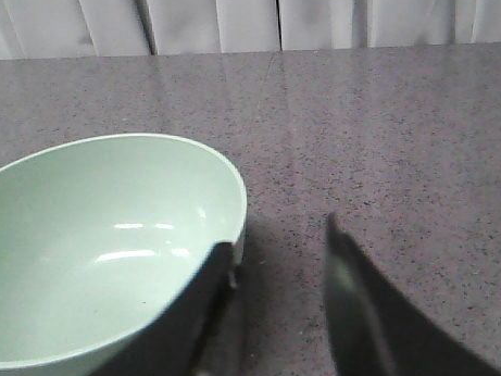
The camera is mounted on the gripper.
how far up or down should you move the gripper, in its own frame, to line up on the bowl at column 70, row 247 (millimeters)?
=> down 151 mm
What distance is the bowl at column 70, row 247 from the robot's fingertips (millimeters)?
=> around 328 mm
